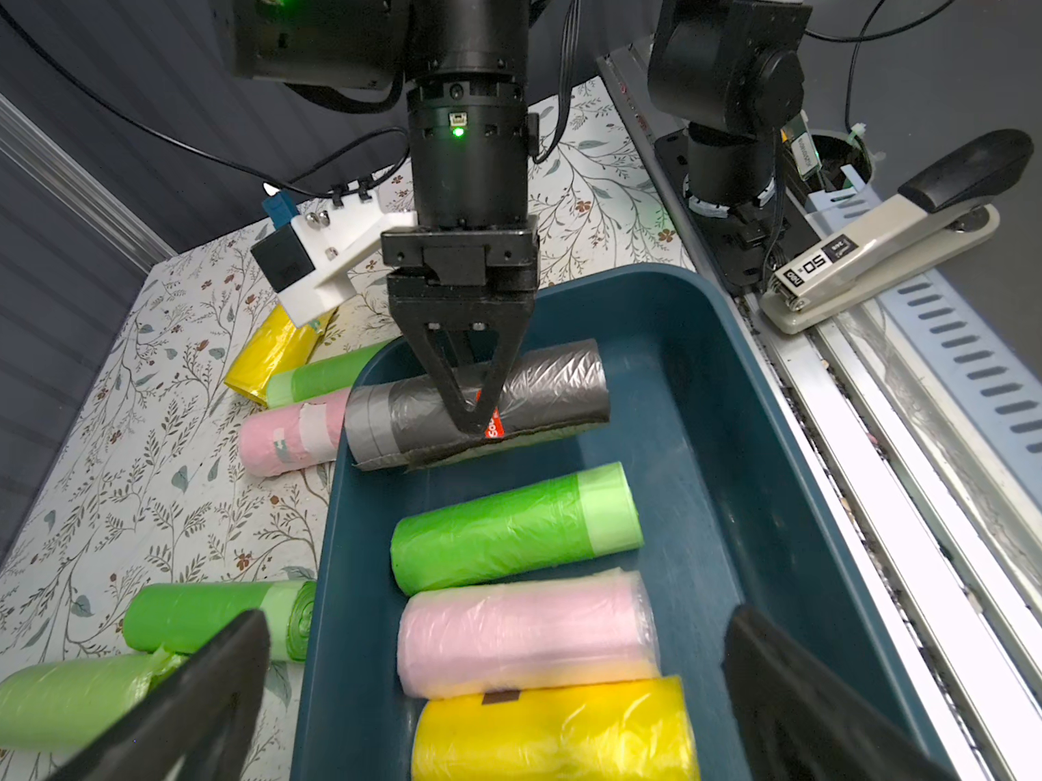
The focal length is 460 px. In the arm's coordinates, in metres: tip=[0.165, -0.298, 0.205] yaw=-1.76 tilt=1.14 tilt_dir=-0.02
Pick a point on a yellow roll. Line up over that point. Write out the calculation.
Yellow roll: pixel (595, 731)
Going straight down, the gripper lands at: (610, 686)
Gap right in the image ≈ -0.008 m
Gap up in the image ≈ -0.016 m
Image right, in the arm's axes = (cos(yaw), sin(yaw)) = (cos(-1.76), sin(-1.76)) = (-0.188, -0.982)
Image up, in the arm's axes = (-sin(yaw), cos(yaw)) = (0.982, -0.188)
Move = gap right × image right + gap up × image up = -0.008 × (-0.188, -0.982) + (-0.016) × (0.982, -0.188) = (-0.014, 0.011) m
Goal = tip + move = (0.165, -0.298) + (-0.014, 0.011) = (0.151, -0.287) m
Distance to move = √((-0.014)² + 0.011²) = 0.018 m
Lined up before the move (within 0.02 m)? 0.018 < 0.02, so yes
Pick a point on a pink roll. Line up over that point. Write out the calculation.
Pink roll: pixel (563, 631)
Going straight down, the gripper lands at: (610, 686)
Gap right in the image ≈ -0.017 m
Gap up in the image ≈ 0.019 m
Image right, in the arm's axes = (cos(yaw), sin(yaw)) = (cos(-1.76), sin(-1.76)) = (-0.188, -0.982)
Image up, in the arm's axes = (-sin(yaw), cos(yaw)) = (0.982, -0.188)
Move = gap right × image right + gap up × image up = -0.017 × (-0.188, -0.982) + 0.019 × (0.982, -0.188) = (0.022, 0.013) m
Goal = tip + move = (0.165, -0.298) + (0.022, 0.013) = (0.187, -0.285) m
Distance to move = √(0.022² + 0.013²) = 0.026 m
Lined up before the move (within 0.02 m)? 0.026 ≥ 0.02, so no
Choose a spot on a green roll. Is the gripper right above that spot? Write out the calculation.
Green roll: pixel (563, 520)
Going straight down, the gripper lands at: (610, 686)
Gap right in the image ≈ -0.014 m
Gap up in the image ≈ 0.072 m
Image right, in the arm's axes = (cos(yaw), sin(yaw)) = (cos(-1.76), sin(-1.76)) = (-0.188, -0.982)
Image up, in the arm's axes = (-sin(yaw), cos(yaw)) = (0.982, -0.188)
Move = gap right × image right + gap up × image up = -0.014 × (-0.188, -0.982) + 0.072 × (0.982, -0.188) = (0.073, 0.000) m
Goal = tip + move = (0.165, -0.298) + (0.073, 0.000) = (0.238, -0.298) m
Distance to move = √(0.073² + 0.000²) = 0.073 m
Lined up (within 0.02 m)? 0.073 ≥ 0.02, so no
